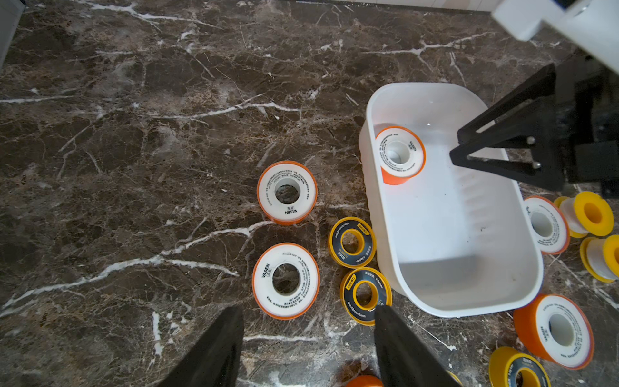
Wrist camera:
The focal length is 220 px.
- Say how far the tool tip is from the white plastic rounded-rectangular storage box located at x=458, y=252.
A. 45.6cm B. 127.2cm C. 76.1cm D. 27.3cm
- D.
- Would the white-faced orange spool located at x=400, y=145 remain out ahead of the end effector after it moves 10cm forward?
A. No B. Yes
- B.
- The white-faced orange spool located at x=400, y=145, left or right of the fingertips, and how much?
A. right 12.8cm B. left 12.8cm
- A.
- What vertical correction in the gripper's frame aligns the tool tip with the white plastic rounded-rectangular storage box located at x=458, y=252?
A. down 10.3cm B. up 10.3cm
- A.
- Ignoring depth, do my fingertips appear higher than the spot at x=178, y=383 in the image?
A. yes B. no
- A.
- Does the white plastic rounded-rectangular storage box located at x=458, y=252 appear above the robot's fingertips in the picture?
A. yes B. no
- A.
